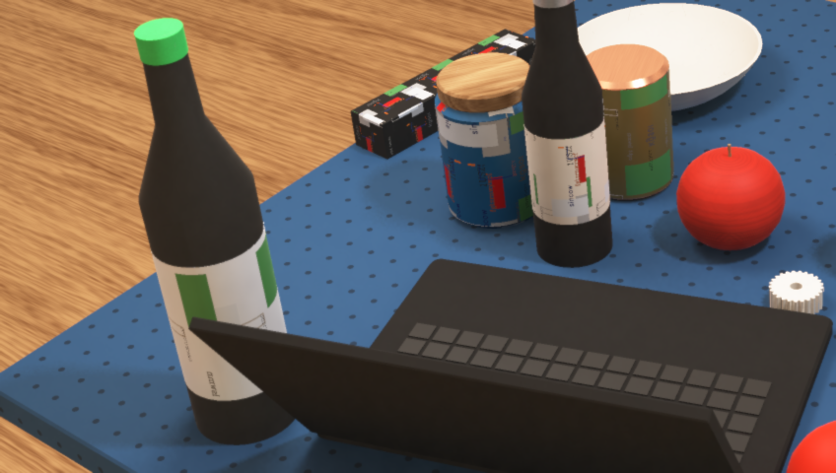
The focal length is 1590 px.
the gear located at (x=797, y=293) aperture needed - 0.037 metres.
